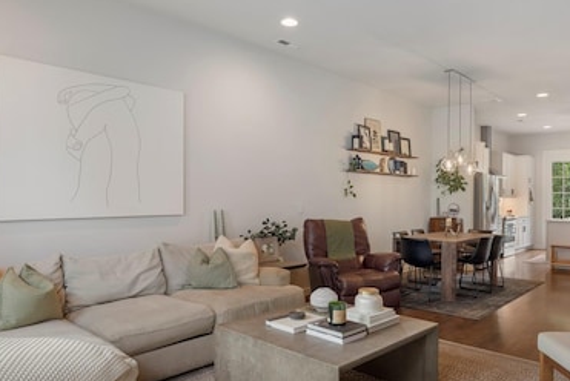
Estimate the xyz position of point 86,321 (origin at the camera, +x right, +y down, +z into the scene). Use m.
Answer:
(-1.25, 0.84, 3.03)

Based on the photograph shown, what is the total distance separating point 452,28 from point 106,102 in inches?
124

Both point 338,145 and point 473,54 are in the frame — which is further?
point 338,145

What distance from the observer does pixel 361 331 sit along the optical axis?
2525mm

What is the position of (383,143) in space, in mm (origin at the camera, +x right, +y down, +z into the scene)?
(1466, -685, 6601)

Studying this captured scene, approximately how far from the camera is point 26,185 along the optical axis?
3.45 m

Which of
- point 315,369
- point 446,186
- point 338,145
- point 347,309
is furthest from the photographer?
point 446,186

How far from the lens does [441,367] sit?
10.4 feet

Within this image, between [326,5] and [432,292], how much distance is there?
3.70 metres

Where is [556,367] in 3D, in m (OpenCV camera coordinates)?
(1.63, 1.06, 2.57)

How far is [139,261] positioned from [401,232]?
411cm

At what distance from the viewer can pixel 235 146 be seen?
479 cm

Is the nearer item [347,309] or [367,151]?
[347,309]

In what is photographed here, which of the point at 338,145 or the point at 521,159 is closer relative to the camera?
the point at 338,145

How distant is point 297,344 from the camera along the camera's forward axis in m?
2.42

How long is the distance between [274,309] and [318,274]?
1001 mm

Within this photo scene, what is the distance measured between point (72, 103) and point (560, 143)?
1009 cm

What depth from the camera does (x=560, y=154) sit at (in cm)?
990

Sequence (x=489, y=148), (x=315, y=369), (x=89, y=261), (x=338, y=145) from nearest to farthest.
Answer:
(x=315, y=369) → (x=89, y=261) → (x=338, y=145) → (x=489, y=148)

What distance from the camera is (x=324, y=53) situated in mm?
5150

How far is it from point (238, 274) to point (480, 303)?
2894 mm

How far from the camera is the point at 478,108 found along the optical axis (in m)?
7.61

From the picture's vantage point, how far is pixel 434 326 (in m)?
2.76
